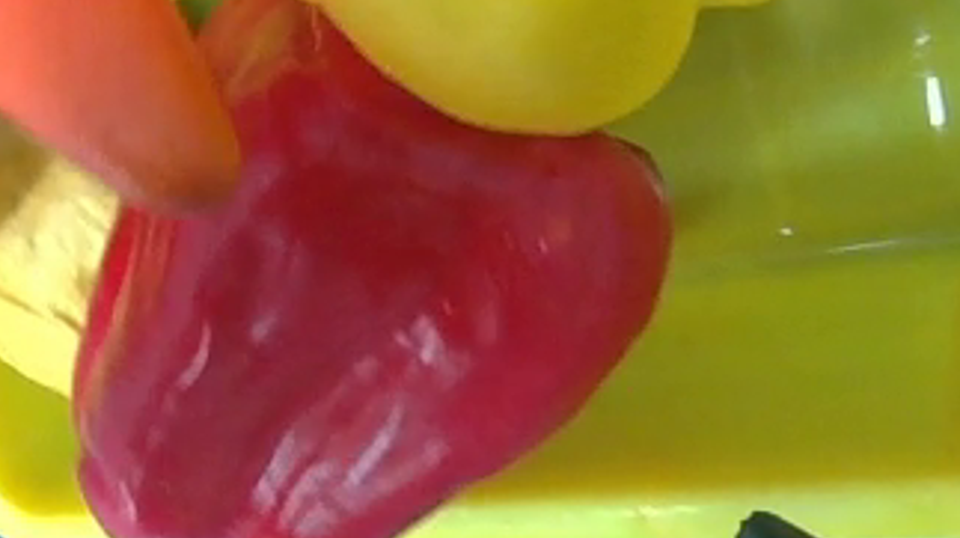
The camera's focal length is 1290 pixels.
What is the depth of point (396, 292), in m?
0.154
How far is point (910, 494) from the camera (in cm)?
17.1
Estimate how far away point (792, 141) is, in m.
0.212
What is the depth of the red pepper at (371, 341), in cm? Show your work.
Actual size ~ 6.2 cm
Opposite edges: (118, 227), (556, 425)
Size in the image = sqrt((556 - 118)**2 + (425 - 227)**2) = 481 px
Depth = focal length * actual size / size in the image = 1290 * 6.2 / 481 = 16.6 cm
